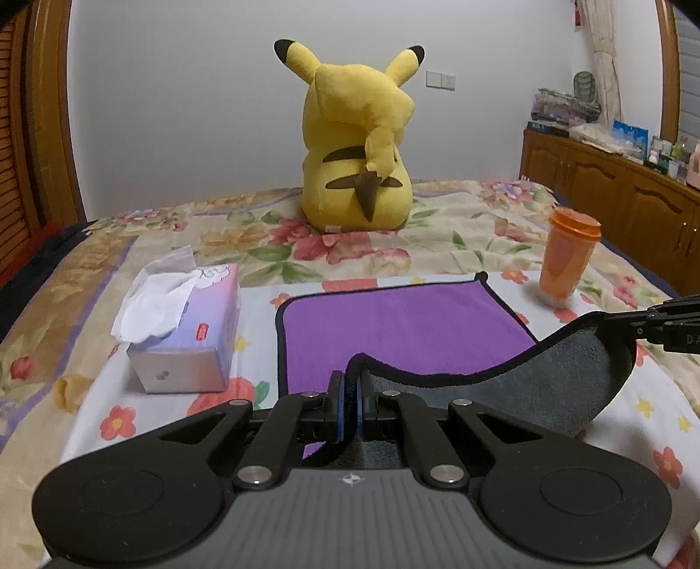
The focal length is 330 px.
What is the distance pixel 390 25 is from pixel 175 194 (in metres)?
1.405

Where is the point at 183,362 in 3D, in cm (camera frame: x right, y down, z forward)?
(-15.0, 5.2, 25.7)

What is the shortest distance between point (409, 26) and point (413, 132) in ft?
2.004

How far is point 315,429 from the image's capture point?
93 mm

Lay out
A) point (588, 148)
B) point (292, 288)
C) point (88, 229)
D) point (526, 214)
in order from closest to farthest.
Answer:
point (292, 288) < point (88, 229) < point (526, 214) < point (588, 148)

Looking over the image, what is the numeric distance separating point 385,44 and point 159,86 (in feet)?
3.711

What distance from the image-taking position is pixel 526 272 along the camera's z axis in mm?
509

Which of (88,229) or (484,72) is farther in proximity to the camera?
(484,72)

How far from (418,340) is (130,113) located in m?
1.726

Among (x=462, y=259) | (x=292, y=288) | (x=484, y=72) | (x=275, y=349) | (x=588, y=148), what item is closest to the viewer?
(x=275, y=349)

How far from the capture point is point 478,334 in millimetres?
361

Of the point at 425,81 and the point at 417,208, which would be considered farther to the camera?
the point at 425,81

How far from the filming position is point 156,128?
121.9cm

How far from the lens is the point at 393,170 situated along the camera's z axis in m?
0.629

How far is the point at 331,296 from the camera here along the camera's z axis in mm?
419

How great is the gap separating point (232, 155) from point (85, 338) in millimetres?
1339

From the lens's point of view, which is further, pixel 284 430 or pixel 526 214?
pixel 526 214

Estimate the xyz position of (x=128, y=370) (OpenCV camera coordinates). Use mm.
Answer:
(-246, 74, 288)

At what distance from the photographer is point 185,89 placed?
1.156m

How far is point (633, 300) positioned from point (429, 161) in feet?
4.611

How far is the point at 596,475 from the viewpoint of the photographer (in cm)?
4.8

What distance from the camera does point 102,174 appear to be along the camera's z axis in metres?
1.248

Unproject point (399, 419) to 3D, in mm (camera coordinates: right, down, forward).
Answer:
(14, 35, 93)
